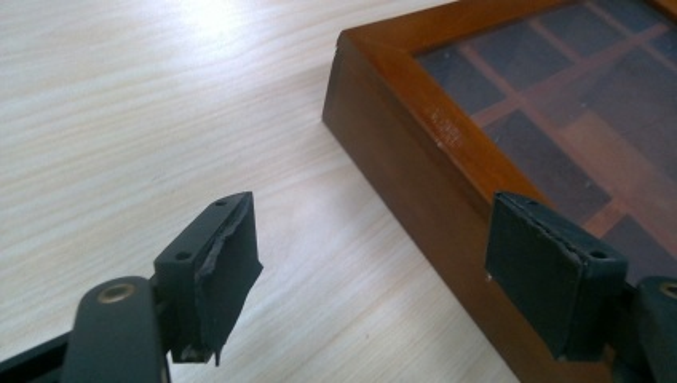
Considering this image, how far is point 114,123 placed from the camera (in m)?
0.183

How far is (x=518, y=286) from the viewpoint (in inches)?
3.12

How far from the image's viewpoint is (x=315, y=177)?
18.9cm

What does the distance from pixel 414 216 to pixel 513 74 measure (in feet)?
0.335

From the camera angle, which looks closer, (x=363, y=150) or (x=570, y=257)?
(x=570, y=257)

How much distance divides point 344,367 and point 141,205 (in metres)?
0.119

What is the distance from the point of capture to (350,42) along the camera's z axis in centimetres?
16.6

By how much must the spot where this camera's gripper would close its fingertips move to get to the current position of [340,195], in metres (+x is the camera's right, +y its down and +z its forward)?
(-0.008, -0.005, 0.074)

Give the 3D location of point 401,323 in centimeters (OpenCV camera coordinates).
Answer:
(2.9, 6.1, 15.9)

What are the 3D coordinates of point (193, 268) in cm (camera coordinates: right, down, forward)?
(-2.6, 1.4, 6.3)

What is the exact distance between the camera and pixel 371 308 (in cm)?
16.0

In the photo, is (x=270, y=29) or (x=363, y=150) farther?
(x=270, y=29)

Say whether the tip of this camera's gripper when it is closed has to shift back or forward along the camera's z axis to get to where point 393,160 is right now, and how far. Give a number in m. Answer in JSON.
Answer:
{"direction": "forward", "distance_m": 0.057}

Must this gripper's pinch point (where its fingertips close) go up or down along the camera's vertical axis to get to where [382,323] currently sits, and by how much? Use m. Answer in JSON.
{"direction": "down", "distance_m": 0.052}

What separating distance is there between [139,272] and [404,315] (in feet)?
0.394

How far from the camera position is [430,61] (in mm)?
181

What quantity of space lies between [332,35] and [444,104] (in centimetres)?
13.1

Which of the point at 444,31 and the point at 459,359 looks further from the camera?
the point at 444,31

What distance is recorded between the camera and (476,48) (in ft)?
0.644

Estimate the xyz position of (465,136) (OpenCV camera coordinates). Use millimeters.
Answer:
(54, -24, 149)

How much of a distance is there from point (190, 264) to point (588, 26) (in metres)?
0.296

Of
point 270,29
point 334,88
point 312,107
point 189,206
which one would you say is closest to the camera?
point 189,206

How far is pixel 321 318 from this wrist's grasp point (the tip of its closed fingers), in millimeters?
66

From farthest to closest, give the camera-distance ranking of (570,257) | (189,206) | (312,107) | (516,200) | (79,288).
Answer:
(312,107), (189,206), (79,288), (516,200), (570,257)

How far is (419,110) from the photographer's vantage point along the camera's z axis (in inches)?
5.97

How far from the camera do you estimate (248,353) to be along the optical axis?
14.2cm

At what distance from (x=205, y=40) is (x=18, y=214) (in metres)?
0.142
